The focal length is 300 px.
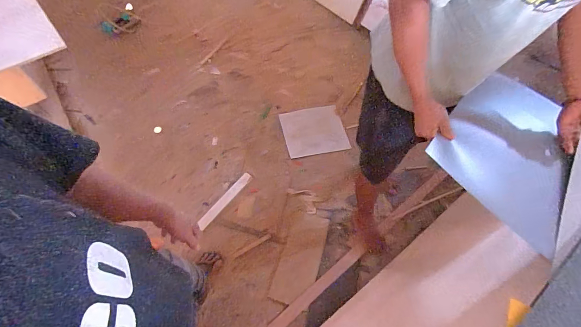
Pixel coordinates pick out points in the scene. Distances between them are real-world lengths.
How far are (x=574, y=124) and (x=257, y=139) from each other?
131.4 centimetres

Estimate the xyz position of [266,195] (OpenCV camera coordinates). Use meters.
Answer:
(-0.123, 0.165, 1.585)

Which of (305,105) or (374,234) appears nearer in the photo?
(374,234)

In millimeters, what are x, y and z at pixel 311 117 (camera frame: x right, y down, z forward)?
(119, -261, 1736)

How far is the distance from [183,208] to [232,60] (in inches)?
36.27

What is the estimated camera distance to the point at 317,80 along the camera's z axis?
69.36 inches

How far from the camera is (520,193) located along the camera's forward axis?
781 millimetres

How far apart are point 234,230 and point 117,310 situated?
1246 millimetres

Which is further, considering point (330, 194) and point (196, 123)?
point (196, 123)

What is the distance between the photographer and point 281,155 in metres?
1.680

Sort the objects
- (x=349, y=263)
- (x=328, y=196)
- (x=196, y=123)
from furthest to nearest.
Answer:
(x=196, y=123) > (x=328, y=196) > (x=349, y=263)

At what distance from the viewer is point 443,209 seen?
1.504 metres

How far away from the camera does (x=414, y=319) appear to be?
883mm

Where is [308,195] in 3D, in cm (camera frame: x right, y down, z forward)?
(9.1, 16.6, 156.7)

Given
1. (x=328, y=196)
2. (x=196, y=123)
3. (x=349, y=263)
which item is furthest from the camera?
(x=196, y=123)

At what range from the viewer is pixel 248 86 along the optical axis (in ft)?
6.071

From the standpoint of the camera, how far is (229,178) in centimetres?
162.0

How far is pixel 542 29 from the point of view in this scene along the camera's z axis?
2.277ft

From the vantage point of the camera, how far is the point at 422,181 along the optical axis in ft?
5.047

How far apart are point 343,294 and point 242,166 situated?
31.90 inches

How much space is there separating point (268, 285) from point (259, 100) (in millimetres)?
1023

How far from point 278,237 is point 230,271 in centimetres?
27.0

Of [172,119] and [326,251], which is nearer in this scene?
[326,251]
